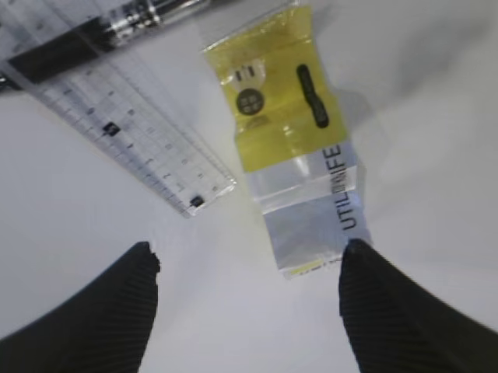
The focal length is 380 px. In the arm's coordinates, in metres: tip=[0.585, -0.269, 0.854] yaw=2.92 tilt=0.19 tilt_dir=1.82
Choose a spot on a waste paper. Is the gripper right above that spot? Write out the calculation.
Waste paper: pixel (295, 147)
Going straight down, the gripper lands at: (233, 159)
Gap right in the image ~ 0.021 m
Gap up in the image ~ 0.020 m
Image right, in the arm's axes = (cos(yaw), sin(yaw)) = (cos(2.92), sin(2.92)) = (-0.976, 0.220)
Image up, in the arm's axes = (-sin(yaw), cos(yaw)) = (-0.220, -0.976)
Move = gap right * image right + gap up * image up = 0.021 * (-0.976, 0.220) + 0.020 * (-0.220, -0.976) = (-0.025, -0.015) m
Target = tip + move = (0.585, -0.269) + (-0.025, -0.015) = (0.560, -0.284) m
Distance to move = sqrt((-0.025)**2 + (-0.015)**2) = 0.029 m
Lined up (within 0.02 m)? 0.029 >= 0.02, so no
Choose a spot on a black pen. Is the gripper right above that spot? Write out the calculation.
Black pen: pixel (86, 42)
Going straight down, the gripper lands at: (233, 159)
Gap right in the image ~ -0.049 m
Gap up in the image ~ 0.053 m
Image right, in the arm's axes = (cos(yaw), sin(yaw)) = (cos(2.92), sin(2.92)) = (-0.976, 0.220)
Image up, in the arm's axes = (-sin(yaw), cos(yaw)) = (-0.220, -0.976)
Move = gap right * image right + gap up * image up = -0.049 * (-0.976, 0.220) + 0.053 * (-0.220, -0.976) = (0.036, -0.063) m
Target = tip + move = (0.585, -0.269) + (0.036, -0.063) = (0.621, -0.332) m
Distance to move = sqrt(0.036**2 + (-0.063)**2) = 0.073 m
Lined up (within 0.02 m)? 0.073 >= 0.02, so no
